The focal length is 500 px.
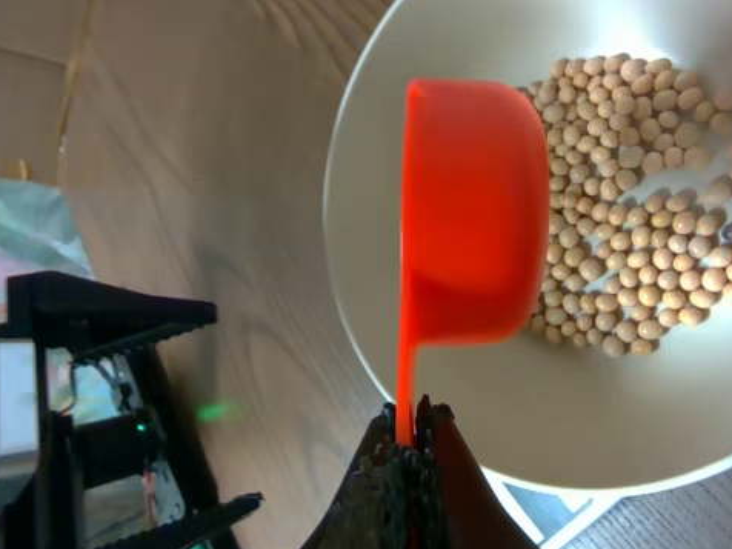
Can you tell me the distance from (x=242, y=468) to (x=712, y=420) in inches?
15.90

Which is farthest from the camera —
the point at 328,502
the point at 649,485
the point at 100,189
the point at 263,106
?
the point at 100,189

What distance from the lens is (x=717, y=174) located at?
0.504 feet

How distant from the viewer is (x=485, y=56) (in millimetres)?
189

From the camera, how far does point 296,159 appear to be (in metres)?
0.38

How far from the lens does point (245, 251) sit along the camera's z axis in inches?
17.17

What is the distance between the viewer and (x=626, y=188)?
0.563 feet

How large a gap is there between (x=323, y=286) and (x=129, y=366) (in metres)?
0.31

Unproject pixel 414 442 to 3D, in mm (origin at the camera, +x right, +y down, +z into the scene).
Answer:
(8, 27, 81)

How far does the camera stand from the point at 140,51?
59.5 centimetres

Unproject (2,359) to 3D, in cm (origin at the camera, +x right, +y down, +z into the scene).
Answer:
(-10.6, 2.5, 15.1)

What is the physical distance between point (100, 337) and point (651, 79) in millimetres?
261

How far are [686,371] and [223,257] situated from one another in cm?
39.0

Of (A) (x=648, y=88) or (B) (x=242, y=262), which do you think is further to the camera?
(B) (x=242, y=262)

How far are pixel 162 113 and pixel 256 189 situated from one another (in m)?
0.21

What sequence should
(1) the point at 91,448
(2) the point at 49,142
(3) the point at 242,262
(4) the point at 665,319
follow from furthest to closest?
(2) the point at 49,142, (1) the point at 91,448, (3) the point at 242,262, (4) the point at 665,319

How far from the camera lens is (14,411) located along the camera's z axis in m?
0.15

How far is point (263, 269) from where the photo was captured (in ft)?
1.37

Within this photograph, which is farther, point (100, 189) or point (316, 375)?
point (100, 189)

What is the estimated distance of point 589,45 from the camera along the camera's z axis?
0.578 ft

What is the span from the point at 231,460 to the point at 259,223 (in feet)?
0.71

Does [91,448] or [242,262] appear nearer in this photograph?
[242,262]

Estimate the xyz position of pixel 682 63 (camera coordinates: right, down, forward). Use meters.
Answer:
(0.105, -0.070, 0.159)
